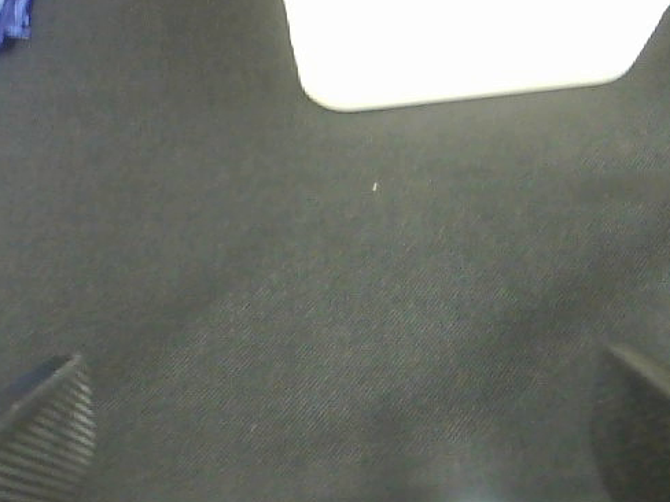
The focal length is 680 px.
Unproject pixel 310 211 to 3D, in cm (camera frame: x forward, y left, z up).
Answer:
(40.3, 1.4, 2.3)

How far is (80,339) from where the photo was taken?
36.6 centimetres

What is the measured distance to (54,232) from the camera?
397 millimetres

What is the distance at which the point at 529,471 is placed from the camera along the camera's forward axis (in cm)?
33.2

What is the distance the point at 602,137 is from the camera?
0.428 m

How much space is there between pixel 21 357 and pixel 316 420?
156 millimetres

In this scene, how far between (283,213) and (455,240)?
0.331ft

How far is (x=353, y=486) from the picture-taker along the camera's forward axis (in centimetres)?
33.0

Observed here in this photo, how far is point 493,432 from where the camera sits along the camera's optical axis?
34.1 cm

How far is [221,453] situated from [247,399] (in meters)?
0.028

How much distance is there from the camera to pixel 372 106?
1.437 ft

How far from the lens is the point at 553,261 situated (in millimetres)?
385

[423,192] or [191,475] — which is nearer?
[191,475]

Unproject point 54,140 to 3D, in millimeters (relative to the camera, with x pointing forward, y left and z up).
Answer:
(429, 175, 69)

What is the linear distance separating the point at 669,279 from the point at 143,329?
286 mm

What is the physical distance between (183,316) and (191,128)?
0.129m

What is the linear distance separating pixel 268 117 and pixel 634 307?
9.59 inches

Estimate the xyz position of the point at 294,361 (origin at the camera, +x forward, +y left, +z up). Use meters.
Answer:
(0.359, 0.021, -0.057)

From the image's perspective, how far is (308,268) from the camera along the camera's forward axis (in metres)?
0.385

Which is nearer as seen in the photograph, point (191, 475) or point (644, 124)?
point (191, 475)

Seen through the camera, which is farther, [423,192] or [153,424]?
[423,192]
